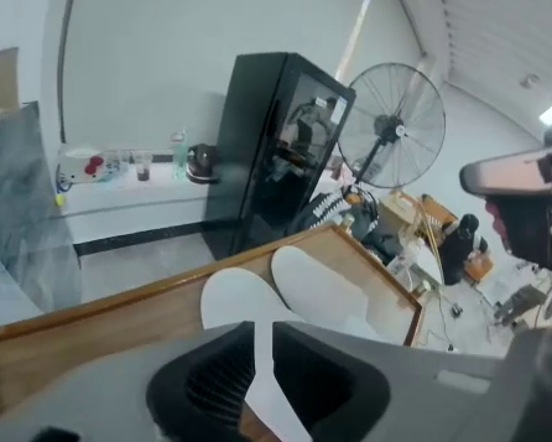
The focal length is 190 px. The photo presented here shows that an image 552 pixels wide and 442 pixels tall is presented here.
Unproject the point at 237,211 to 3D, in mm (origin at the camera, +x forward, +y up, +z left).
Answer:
(815, 45, 173)

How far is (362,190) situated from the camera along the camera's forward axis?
0.825 meters

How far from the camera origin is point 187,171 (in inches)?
39.23

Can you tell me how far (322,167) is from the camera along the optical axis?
0.886 m

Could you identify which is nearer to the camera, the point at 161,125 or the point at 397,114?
the point at 161,125

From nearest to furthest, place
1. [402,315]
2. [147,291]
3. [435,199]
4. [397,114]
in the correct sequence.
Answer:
[147,291] < [402,315] < [397,114] < [435,199]

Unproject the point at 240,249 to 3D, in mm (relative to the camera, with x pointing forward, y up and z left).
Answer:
(885, -138, 171)

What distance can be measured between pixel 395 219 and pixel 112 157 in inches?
90.41

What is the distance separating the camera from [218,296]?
21.7 cm

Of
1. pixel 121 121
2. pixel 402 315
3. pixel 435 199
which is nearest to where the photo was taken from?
pixel 402 315

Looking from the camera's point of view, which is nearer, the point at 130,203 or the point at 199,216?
the point at 130,203

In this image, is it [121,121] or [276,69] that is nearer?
[276,69]

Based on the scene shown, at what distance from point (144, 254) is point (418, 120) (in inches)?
73.09

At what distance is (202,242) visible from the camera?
116.3 cm

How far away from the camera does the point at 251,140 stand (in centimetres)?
66.7

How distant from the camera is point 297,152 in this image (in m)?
0.739

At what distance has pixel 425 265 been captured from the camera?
959 millimetres

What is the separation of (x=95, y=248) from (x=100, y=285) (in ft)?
0.745

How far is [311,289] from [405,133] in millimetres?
1274

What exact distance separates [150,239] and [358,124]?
4.880 ft

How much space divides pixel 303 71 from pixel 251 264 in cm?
60.4

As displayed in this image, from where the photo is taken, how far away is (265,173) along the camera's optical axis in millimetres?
700

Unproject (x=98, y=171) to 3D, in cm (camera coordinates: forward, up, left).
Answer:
(63.7, 24.2, 81.0)
